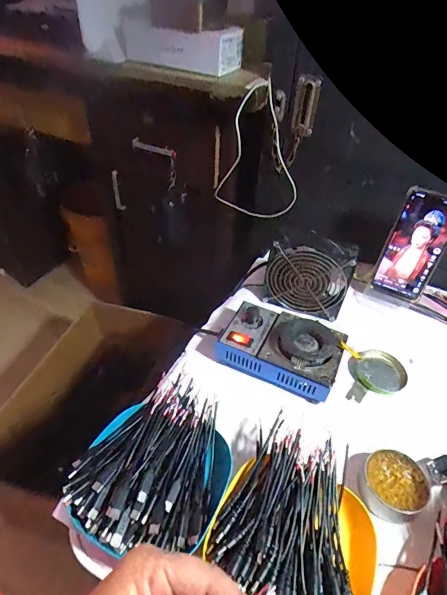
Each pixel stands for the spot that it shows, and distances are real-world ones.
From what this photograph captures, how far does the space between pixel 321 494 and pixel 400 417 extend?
17.2 cm

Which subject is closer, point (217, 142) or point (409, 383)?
point (409, 383)

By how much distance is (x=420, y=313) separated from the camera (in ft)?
1.966

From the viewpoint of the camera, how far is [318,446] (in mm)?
387

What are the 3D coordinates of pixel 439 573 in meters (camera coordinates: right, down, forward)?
(0.179, 0.230, 0.315)

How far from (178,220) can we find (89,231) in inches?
19.41

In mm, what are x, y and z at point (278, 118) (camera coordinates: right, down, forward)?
(89, -291, 615)

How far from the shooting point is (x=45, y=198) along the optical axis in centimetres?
120.1

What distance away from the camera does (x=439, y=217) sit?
1.749 feet

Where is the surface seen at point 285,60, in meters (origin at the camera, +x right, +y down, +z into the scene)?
(0.092, -0.355, 0.569)

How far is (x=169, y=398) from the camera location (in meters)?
0.410

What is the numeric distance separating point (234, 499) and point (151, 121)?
2.137ft

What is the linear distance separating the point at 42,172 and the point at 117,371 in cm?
59.1

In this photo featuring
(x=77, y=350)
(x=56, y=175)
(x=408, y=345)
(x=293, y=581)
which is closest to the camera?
(x=293, y=581)

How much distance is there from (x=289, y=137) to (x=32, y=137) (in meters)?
0.752

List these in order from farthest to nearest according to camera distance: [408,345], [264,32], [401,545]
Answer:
[264,32], [408,345], [401,545]

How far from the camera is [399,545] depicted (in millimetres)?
361

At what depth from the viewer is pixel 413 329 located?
58.6cm

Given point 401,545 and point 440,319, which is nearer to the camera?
point 401,545

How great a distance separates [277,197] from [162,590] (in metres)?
0.611

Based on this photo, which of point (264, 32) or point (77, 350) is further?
point (77, 350)

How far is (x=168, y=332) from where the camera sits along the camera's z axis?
0.934 m

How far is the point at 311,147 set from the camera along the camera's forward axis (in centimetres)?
62.9
